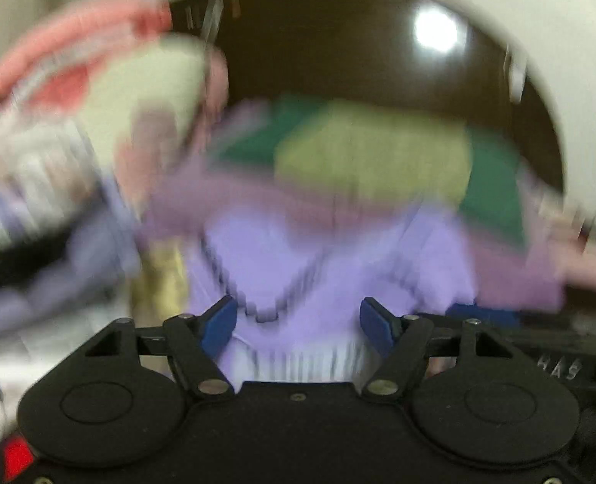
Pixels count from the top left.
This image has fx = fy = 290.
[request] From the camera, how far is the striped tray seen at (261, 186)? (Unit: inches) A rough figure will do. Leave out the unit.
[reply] not in frame
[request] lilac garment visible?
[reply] yes
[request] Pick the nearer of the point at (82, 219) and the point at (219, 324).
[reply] point at (219, 324)
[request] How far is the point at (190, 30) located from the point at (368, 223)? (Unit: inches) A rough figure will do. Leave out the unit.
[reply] 29
